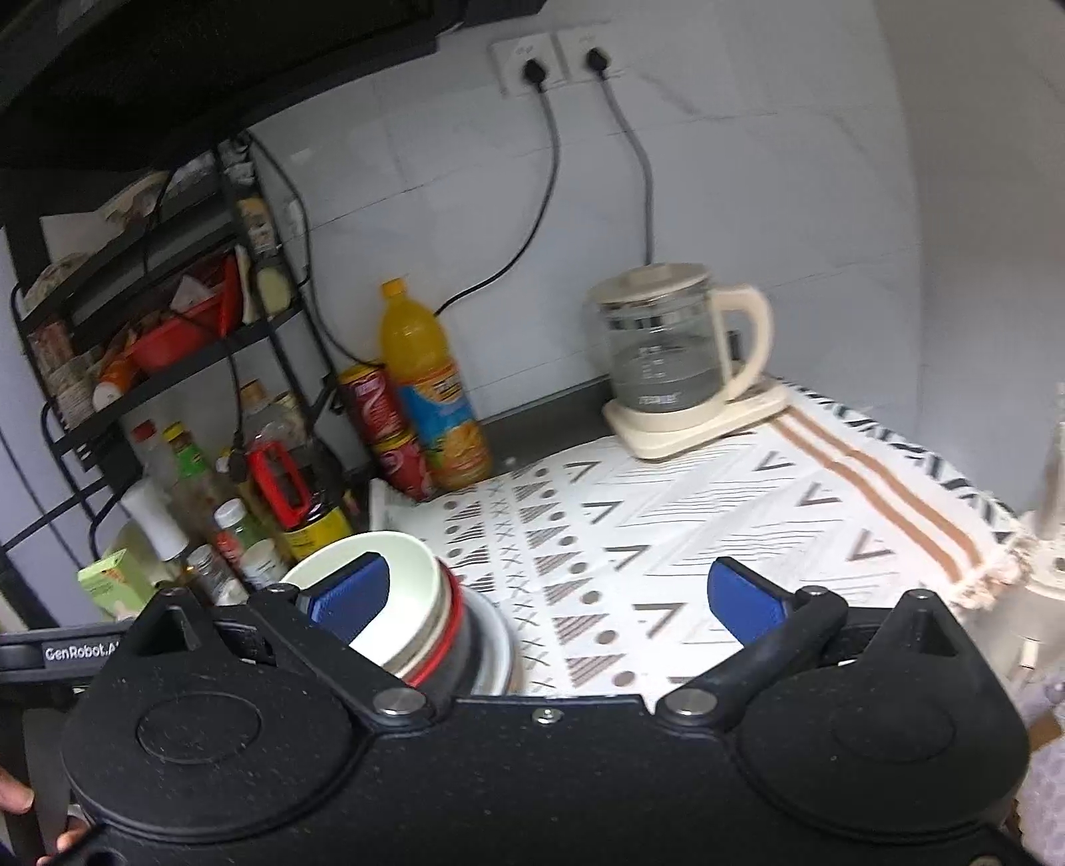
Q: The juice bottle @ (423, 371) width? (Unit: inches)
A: 3.1 inches, roughly.
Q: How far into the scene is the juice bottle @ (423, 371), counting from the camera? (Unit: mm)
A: Maybe 595 millimeters.
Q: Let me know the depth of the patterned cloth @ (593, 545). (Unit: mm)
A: Looks like 508 millimeters.
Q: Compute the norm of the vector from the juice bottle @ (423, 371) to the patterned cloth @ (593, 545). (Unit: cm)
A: I'd say 29.3 centimeters.
